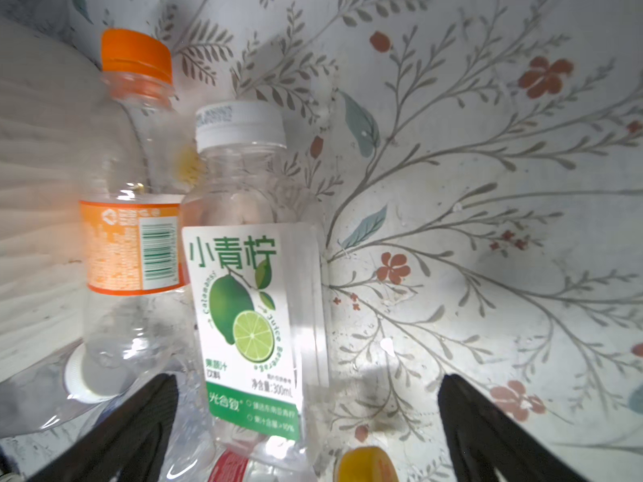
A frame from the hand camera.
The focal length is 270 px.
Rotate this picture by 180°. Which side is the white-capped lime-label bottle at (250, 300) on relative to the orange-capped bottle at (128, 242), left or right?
Left.
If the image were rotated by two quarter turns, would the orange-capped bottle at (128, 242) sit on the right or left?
Right.
